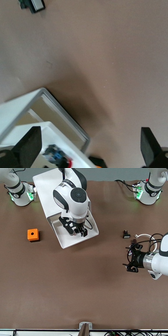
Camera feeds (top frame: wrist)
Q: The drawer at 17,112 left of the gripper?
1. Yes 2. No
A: 1
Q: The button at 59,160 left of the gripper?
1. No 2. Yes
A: 2
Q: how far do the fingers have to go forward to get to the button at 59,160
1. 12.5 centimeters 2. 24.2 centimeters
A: 2
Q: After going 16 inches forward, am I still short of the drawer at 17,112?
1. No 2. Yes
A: 1
